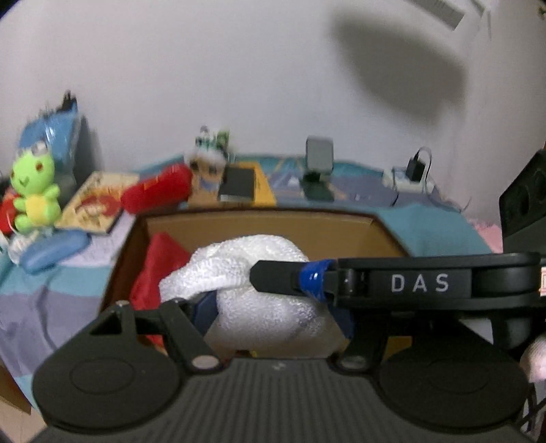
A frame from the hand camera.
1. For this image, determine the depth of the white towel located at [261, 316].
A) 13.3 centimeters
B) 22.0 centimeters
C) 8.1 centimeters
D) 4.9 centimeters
A
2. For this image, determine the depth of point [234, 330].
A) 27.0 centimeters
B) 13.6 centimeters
B
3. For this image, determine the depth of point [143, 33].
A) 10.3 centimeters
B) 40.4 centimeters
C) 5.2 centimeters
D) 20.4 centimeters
B
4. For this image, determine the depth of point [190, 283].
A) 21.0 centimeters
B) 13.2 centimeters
B
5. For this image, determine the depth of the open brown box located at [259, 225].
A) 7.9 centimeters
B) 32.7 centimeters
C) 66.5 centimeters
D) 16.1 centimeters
B
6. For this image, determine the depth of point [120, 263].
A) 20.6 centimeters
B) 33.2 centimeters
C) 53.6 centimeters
A
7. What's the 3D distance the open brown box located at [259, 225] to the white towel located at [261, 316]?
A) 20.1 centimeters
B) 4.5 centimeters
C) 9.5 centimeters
A
